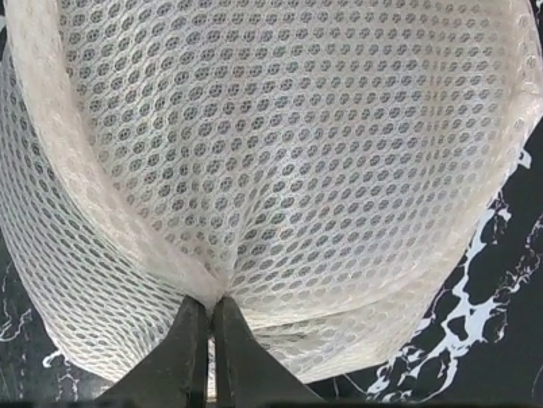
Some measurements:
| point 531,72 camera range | 7 inches |
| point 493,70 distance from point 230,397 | 5 inches |
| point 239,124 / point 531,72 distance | 4 inches |
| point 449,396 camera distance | 12 inches |
